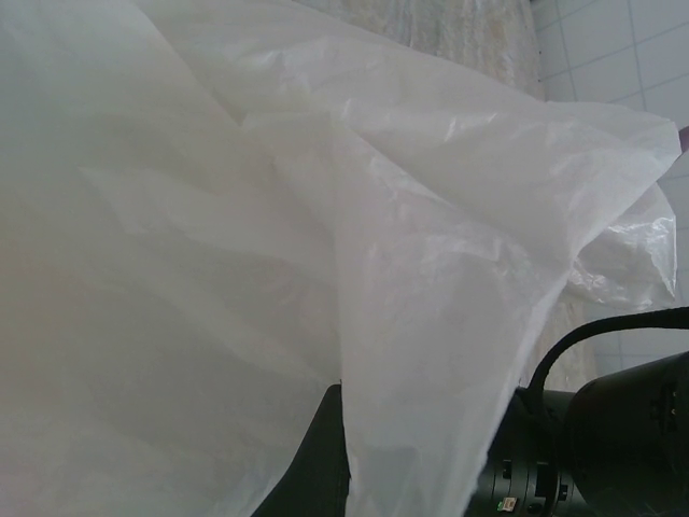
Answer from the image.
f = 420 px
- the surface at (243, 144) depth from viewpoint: 25.3 cm
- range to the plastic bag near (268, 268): 26.5 cm
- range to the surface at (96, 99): 21.5 cm
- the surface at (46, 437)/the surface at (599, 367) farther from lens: the surface at (599, 367)
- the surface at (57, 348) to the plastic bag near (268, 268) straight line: 11.7 cm
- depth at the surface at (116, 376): 20.8 cm
